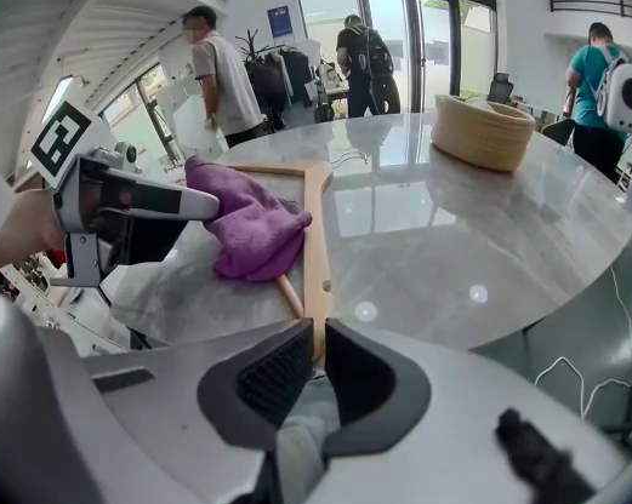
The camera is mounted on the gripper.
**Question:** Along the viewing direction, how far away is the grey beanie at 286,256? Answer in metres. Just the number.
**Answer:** Grey beanie not found

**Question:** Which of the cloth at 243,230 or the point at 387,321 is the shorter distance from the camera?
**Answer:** point at 387,321

